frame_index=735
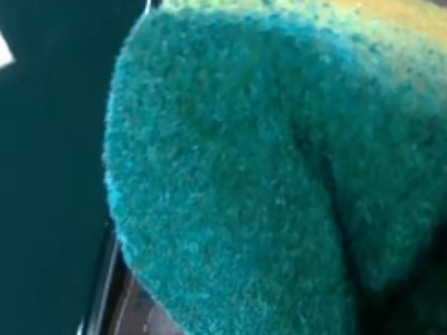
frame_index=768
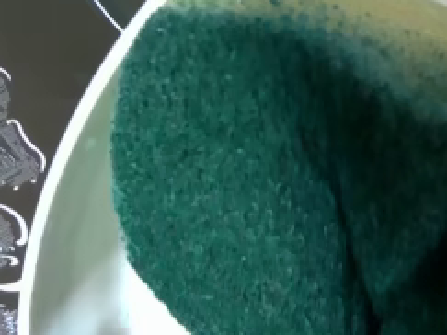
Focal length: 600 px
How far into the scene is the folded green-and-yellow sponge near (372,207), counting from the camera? 76 mm
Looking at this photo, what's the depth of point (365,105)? 79 mm
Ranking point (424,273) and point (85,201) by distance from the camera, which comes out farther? point (85,201)
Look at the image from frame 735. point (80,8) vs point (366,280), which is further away point (80,8)
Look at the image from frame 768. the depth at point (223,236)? 83 mm
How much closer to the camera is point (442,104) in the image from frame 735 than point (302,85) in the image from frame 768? 22 mm
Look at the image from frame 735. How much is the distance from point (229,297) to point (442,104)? 34 mm
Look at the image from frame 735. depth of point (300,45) 61 mm
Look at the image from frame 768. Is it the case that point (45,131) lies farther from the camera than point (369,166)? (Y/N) Y
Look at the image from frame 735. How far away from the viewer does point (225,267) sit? 72 mm
